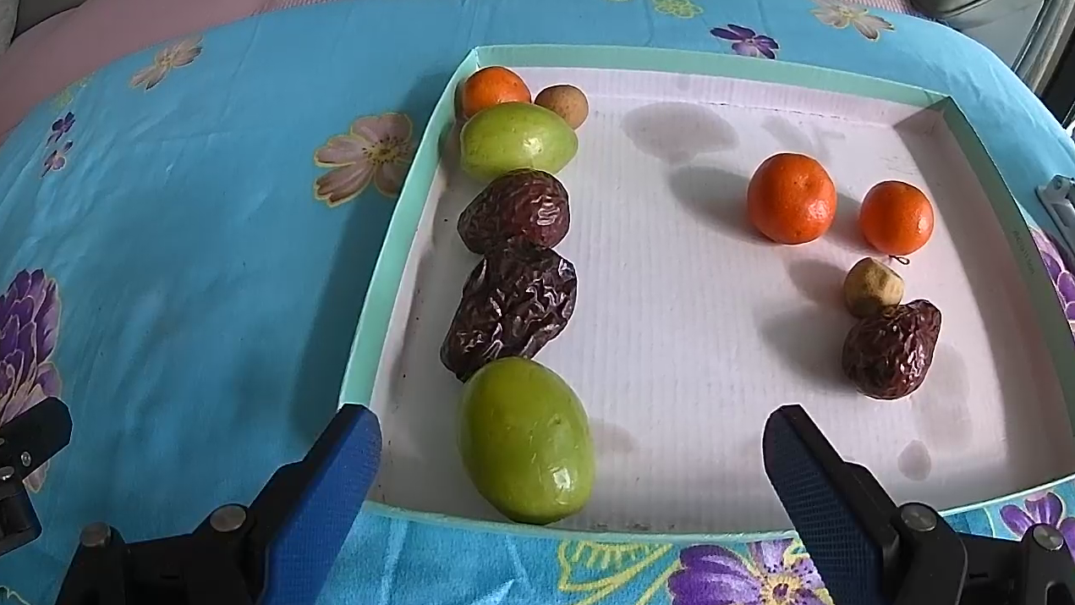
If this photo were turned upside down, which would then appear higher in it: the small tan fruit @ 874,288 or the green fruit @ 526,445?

The green fruit.

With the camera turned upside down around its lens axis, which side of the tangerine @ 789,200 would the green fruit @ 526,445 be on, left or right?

Right.

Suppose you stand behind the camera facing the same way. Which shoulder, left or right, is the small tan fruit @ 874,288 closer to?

Right.

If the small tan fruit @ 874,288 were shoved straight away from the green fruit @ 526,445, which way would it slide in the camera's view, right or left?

Right.

